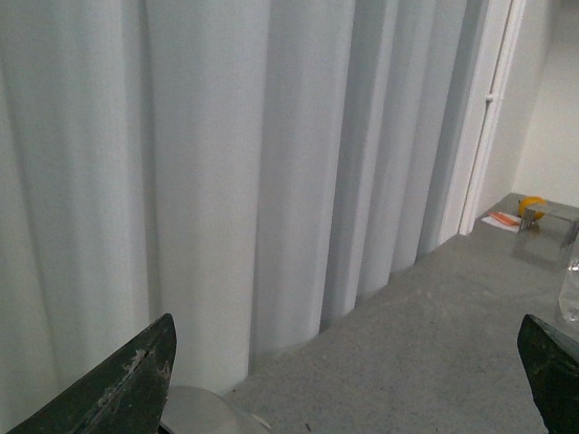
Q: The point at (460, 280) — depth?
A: 81.9 centimetres
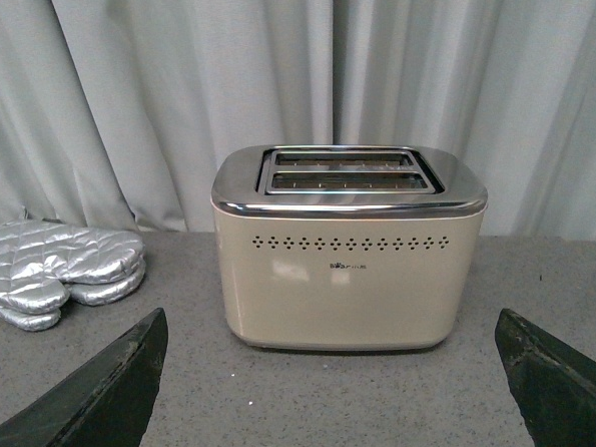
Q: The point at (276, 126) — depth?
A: 55.7 centimetres
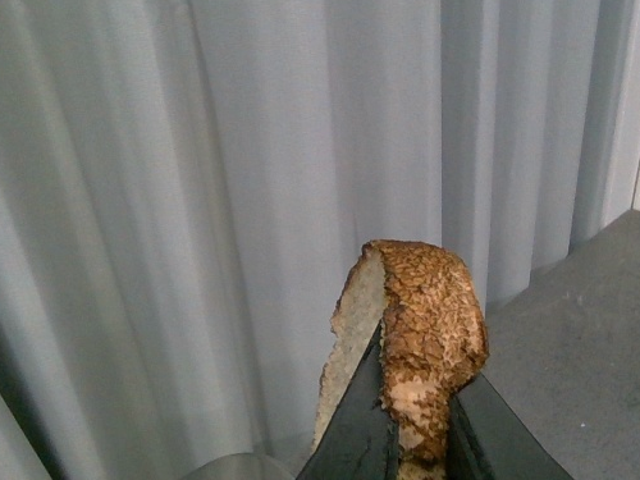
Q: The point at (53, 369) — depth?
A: 39.7 centimetres
